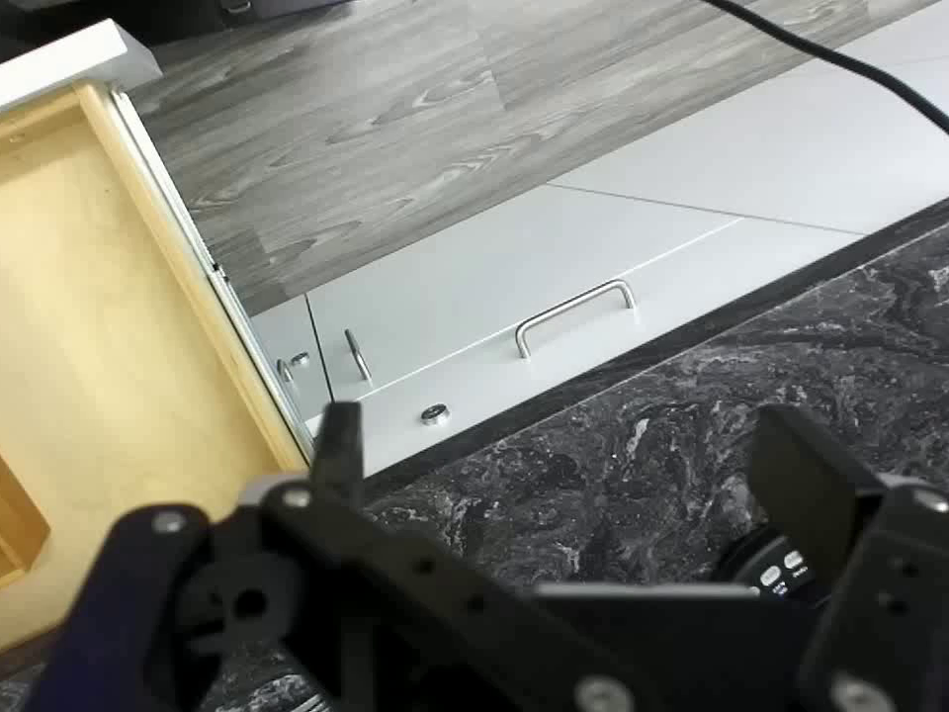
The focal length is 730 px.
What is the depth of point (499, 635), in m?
0.078
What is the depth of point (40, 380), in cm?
56.7
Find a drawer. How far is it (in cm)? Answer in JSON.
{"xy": [440, 295], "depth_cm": 90.9}
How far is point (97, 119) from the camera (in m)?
0.456
